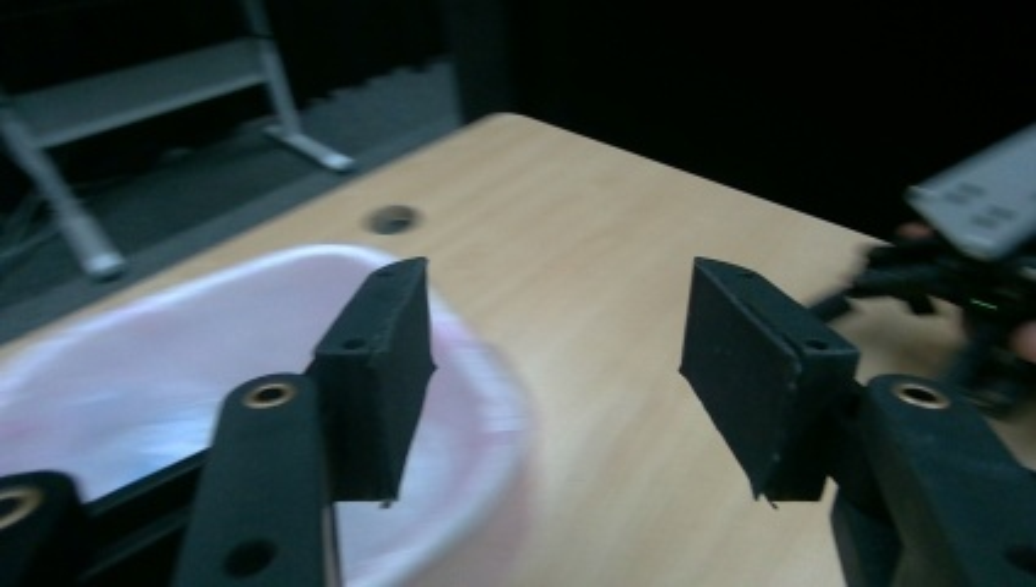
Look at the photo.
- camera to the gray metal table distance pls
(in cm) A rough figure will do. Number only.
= 150
